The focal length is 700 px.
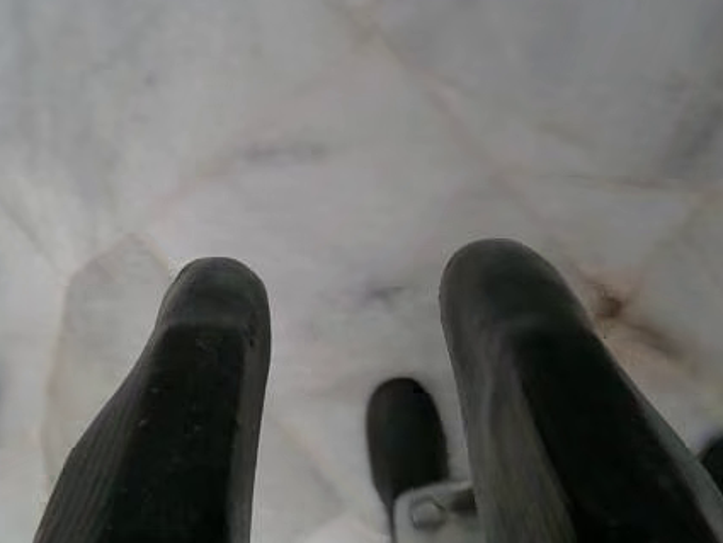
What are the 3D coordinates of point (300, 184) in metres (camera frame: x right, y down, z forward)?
(-0.062, -0.086, 0.684)

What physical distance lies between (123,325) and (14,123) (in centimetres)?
24.7

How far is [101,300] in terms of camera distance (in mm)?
668

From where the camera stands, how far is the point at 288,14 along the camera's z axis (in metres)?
0.708

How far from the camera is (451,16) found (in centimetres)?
71.9

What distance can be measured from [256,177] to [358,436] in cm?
27.0

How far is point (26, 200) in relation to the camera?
2.232 ft

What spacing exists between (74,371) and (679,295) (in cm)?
58.9

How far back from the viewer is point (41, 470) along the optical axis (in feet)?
2.131

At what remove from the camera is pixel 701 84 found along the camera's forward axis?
2.438ft

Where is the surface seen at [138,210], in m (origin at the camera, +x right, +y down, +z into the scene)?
(-0.224, -0.061, 0.679)

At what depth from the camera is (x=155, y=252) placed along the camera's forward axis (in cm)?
67.3

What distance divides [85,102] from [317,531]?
1.594 feet

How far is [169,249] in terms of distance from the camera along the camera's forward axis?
0.673 m

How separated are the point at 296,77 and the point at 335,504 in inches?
16.51

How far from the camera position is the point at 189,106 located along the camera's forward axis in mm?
694

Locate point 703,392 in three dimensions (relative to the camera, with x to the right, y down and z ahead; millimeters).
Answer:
(317, 113, 670)

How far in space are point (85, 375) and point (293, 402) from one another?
0.674 ft
